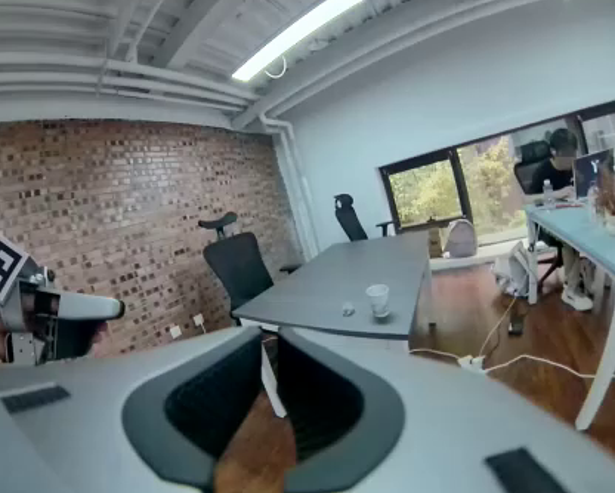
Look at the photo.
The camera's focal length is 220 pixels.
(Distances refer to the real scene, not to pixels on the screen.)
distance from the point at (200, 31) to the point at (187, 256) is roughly 1.9m
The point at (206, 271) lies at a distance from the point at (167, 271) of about 0.4m.
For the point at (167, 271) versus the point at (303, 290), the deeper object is the point at (167, 271).
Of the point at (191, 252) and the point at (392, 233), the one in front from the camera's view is the point at (191, 252).
